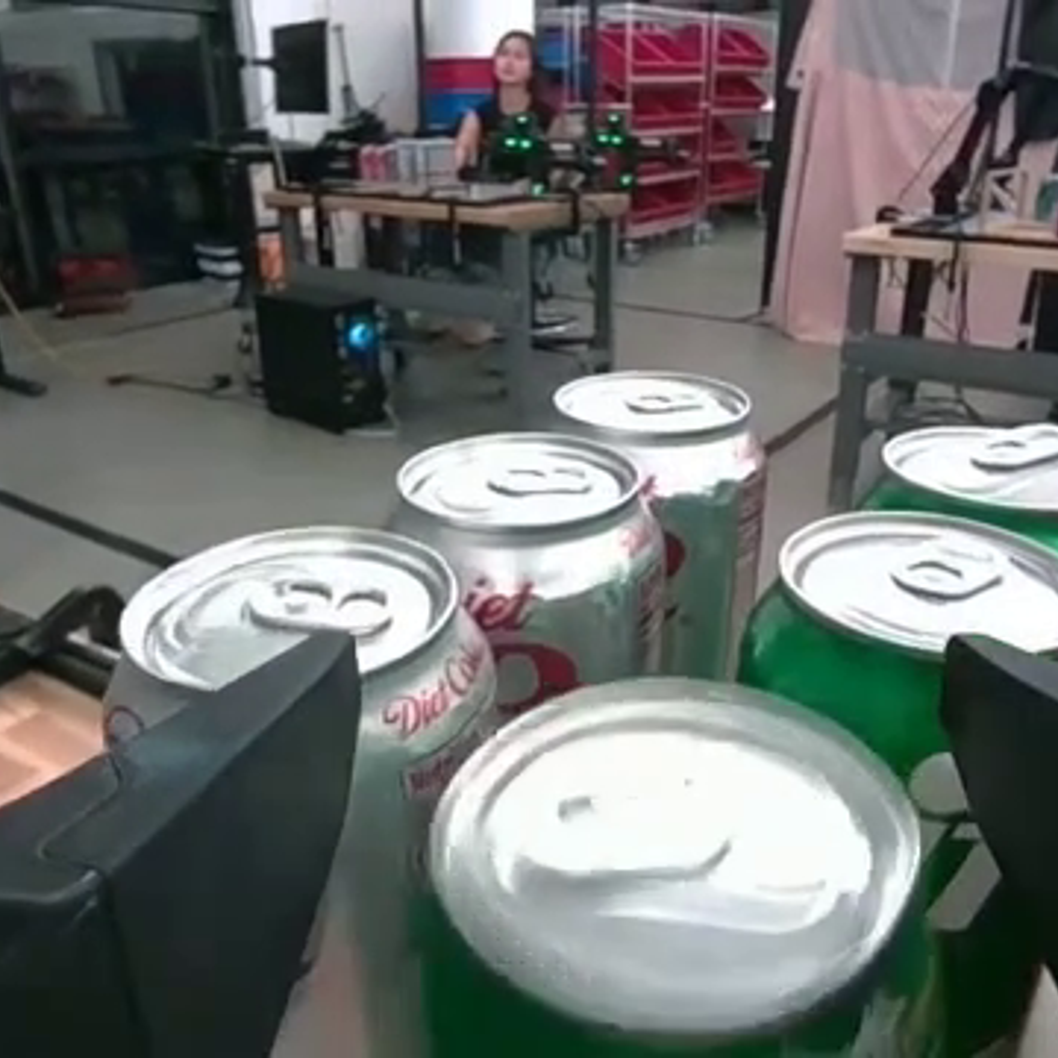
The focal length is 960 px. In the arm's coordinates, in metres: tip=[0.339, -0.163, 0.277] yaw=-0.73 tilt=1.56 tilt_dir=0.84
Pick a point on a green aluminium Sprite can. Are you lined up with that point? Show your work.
Green aluminium Sprite can: pixel (680, 856)
Where the gripper would land if lowered vertically: (676, 795)
Offset right in the image ≈ 0.000 m
Offset up in the image ≈ -0.009 m
Image right, in the arm's axes = (cos(yaw), sin(yaw)) = (cos(-0.73), sin(-0.73)) = (0.745, -0.667)
Image up, in the arm's axes = (-sin(yaw), cos(yaw)) = (0.667, 0.745)
Move = offset right × image right + offset up × image up = 0.000 × (0.745, -0.667) + (-0.009) × (0.667, 0.745) = (-0.006, -0.007) m
Target = tip + move = (0.339, -0.163) + (-0.006, -0.007) = (0.333, -0.170) m
Distance to move = √((-0.006)² + (-0.007)²) = 0.009 m
Lined up (within 0.02 m)? 0.009 < 0.02, so yes
